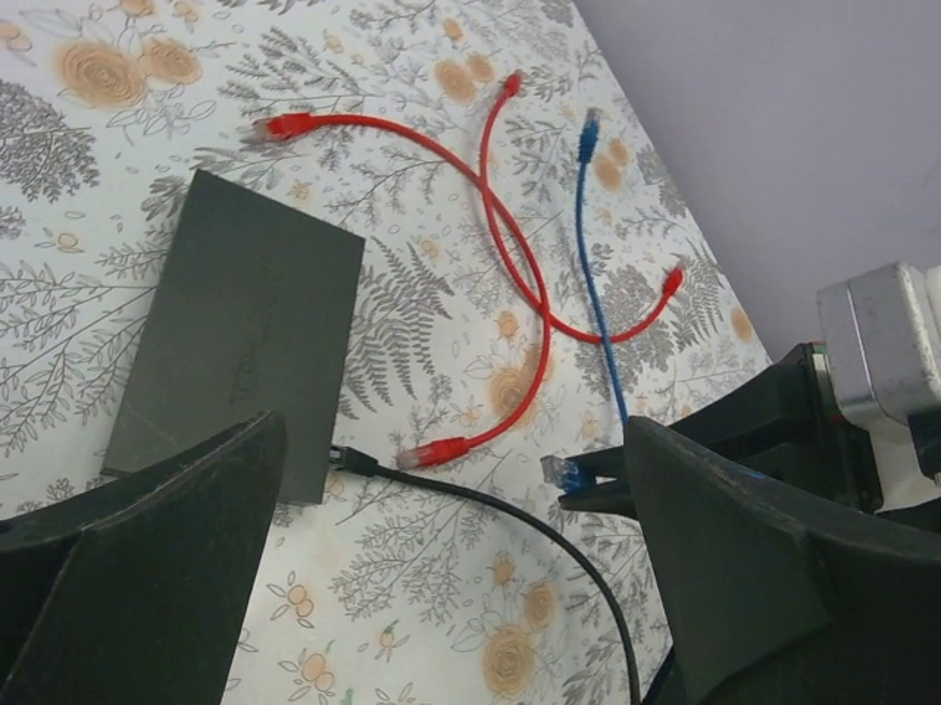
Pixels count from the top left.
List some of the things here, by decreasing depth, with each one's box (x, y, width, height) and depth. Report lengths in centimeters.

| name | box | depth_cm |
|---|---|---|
| red ethernet cable | [254, 72, 428, 397] | 35.1 |
| black rectangular box | [104, 172, 261, 332] | 29.7 |

